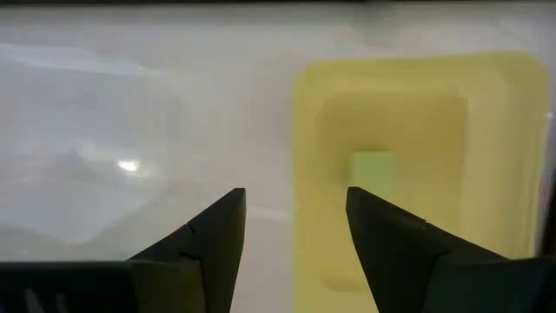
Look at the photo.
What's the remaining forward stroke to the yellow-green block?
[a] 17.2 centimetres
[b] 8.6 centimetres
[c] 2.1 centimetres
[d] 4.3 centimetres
b
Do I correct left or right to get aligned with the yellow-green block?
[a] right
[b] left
a
